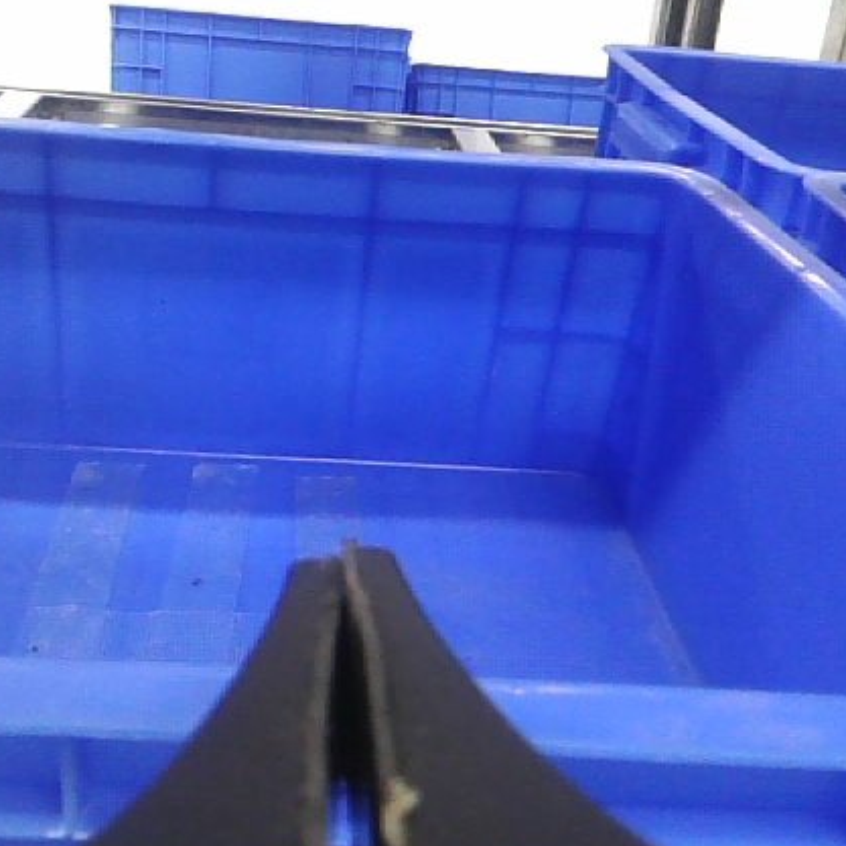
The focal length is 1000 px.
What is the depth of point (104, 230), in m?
0.434
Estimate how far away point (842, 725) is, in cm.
16.0
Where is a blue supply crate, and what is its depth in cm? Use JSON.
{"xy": [171, 53], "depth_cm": 143.4}
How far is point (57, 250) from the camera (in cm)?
43.8
